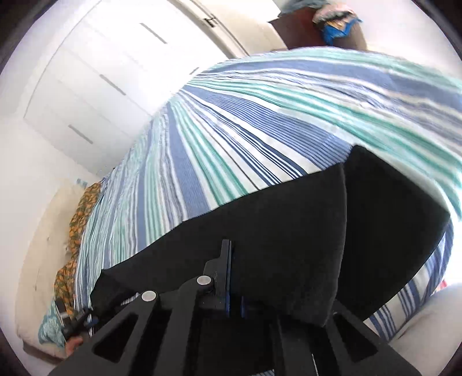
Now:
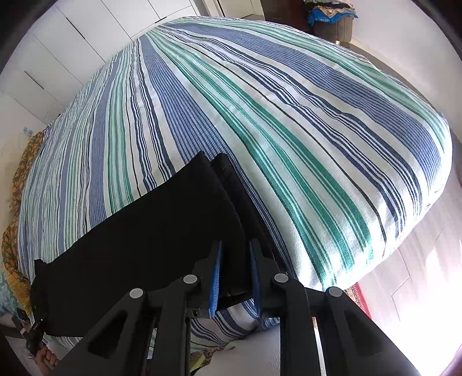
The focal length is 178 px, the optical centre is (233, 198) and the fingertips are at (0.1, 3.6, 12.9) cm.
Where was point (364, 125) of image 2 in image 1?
[434, 108]
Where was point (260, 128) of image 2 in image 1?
[373, 129]
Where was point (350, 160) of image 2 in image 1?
[440, 133]
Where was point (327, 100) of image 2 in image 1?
[402, 98]
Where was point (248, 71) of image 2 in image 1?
[332, 89]
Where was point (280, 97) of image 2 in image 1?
[371, 103]
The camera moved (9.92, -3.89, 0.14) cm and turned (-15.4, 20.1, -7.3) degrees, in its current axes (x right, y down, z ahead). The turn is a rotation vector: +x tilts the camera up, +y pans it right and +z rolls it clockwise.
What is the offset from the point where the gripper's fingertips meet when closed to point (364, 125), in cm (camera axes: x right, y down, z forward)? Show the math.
In image 1: (434, 108)
Lens distortion: too large to triangulate
Depth ≈ 14.6 cm
Right of the camera ≈ 14.6 cm
Down from the camera ≈ -8.2 cm
Offset = (right, down, depth) - fingertips = (14.6, -8.2, 14.6) - (0.1, 3.6, 12.9) = (14.5, -11.8, 1.7) cm
Between the fingers? no
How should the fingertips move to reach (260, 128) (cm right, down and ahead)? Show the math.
In image 1: (373, 129)
Lens distortion: too large to triangulate
Depth ≈ 18.7 cm
Right of the camera ≈ 3.0 cm
Down from the camera ≈ -7.8 cm
Offset = (right, down, depth) - fingertips = (3.0, -7.8, 18.7) - (0.1, 3.6, 12.9) = (2.9, -11.4, 5.8) cm
Between the fingers? no
